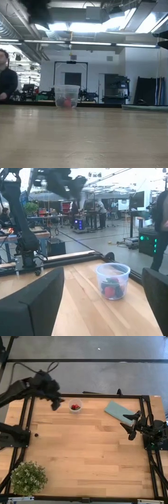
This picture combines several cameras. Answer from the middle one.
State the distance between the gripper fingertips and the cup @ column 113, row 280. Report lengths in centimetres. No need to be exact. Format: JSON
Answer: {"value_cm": 32}
